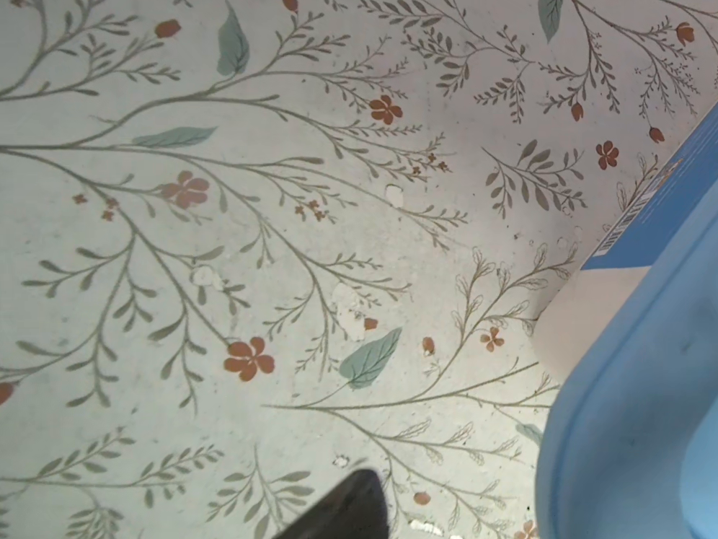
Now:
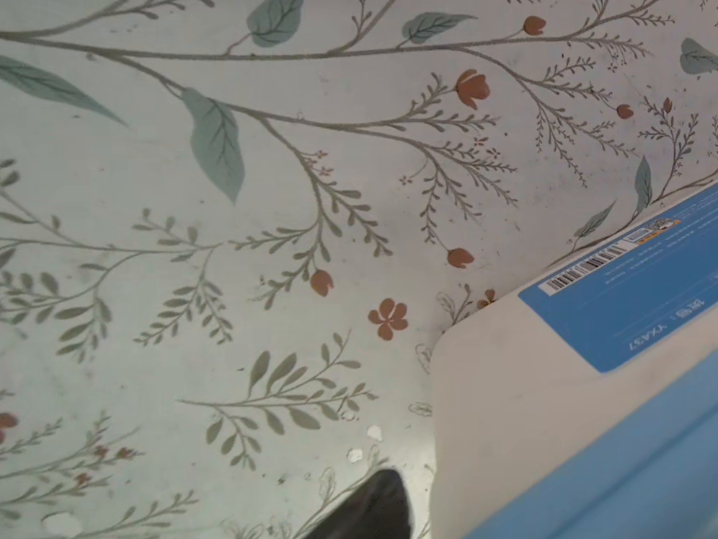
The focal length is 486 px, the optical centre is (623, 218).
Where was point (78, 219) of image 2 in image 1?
[473, 16]
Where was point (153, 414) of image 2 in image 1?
[465, 150]
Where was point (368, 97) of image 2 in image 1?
[631, 14]
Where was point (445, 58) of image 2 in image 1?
[675, 10]
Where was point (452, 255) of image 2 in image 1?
[653, 130]
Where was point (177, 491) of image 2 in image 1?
[458, 210]
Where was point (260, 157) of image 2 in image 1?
[569, 23]
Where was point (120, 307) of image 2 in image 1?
[473, 74]
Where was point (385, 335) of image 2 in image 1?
[603, 165]
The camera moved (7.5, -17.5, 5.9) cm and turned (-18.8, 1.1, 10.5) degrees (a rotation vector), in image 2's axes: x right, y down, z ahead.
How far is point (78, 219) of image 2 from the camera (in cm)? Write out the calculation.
Match in image 1: (473, 16)
Lens distortion: small, but non-square pixels can throw off triangulation
Depth by eye ≈ 17.1 cm
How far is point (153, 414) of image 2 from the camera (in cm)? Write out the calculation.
Match in image 1: (465, 150)
Lens distortion: small, but non-square pixels can throw off triangulation
Depth by eye ≈ 18.7 cm
